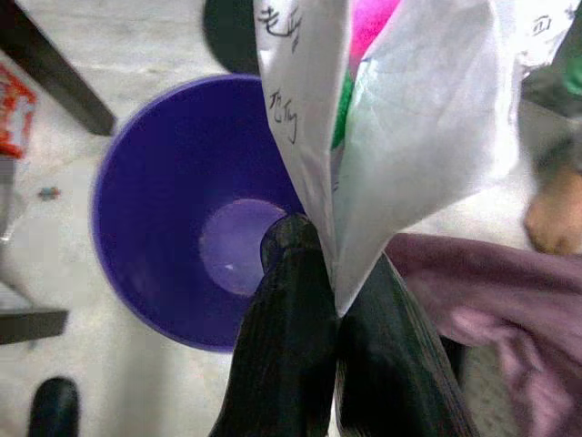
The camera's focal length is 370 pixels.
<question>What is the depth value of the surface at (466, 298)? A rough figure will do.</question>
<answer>34 centimeters.</answer>
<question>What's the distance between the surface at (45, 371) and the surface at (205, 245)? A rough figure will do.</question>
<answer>31 centimeters.</answer>
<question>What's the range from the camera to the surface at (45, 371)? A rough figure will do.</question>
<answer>59 centimeters.</answer>
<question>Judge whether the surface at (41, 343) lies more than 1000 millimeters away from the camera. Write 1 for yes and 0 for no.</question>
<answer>0</answer>
